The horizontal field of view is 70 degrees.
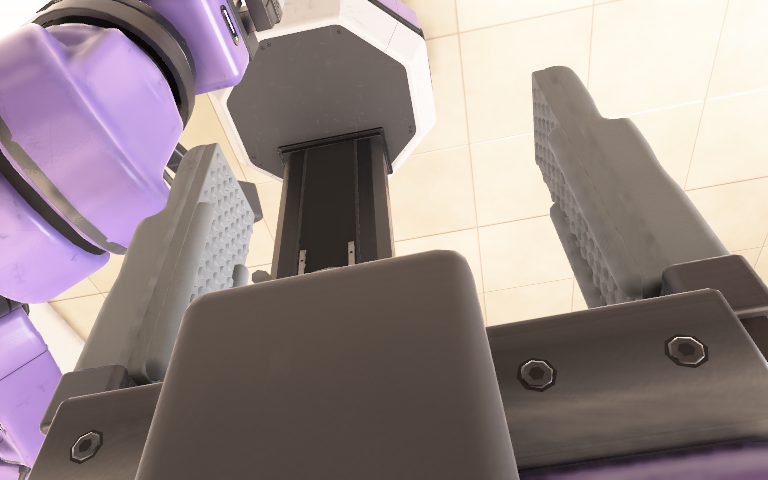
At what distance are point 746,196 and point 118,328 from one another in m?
2.08

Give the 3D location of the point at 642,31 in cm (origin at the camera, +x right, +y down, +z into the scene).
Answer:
(65.1, -52.5, 138.2)

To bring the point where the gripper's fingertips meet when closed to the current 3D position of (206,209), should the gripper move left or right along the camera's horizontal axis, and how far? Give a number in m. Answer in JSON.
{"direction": "left", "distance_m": 0.041}

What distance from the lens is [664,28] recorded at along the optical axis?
1380mm

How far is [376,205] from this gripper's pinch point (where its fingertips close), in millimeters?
910

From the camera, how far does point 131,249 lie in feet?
0.40

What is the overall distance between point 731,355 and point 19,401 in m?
0.58

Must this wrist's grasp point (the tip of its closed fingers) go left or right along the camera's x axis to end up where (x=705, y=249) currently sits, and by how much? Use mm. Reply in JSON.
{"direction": "right", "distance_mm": 52}

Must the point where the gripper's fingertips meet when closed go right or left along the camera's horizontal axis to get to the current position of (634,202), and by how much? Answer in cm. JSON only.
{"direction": "right", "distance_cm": 4.6}

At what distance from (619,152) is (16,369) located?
1.753ft

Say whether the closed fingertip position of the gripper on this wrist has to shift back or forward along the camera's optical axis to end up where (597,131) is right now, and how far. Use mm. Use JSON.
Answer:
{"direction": "back", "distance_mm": 41}

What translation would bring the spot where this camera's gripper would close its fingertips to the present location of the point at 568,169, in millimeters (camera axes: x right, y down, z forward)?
(39, 11, -44)

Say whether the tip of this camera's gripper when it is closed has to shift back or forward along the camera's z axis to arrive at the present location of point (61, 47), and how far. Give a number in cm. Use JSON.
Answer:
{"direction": "forward", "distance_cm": 3.5}

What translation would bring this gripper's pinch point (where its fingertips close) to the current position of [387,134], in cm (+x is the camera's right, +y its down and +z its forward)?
(0.9, -21.6, 110.1)

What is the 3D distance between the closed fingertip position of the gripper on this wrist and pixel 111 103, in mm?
102

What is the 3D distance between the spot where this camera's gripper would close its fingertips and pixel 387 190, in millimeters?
1016

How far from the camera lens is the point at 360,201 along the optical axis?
1.08 m

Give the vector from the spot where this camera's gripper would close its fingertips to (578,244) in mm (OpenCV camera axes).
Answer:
(45, 27, -32)

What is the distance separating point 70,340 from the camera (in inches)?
79.47

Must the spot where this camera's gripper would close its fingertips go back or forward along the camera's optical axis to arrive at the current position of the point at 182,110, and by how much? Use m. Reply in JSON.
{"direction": "forward", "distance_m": 0.085}
